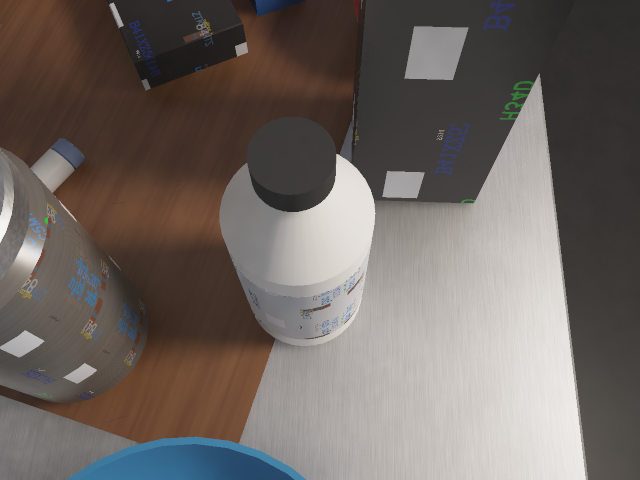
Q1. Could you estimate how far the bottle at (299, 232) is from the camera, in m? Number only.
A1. 0.22

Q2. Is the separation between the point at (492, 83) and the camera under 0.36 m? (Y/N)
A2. Y

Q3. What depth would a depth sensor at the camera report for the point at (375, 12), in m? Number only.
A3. 0.22

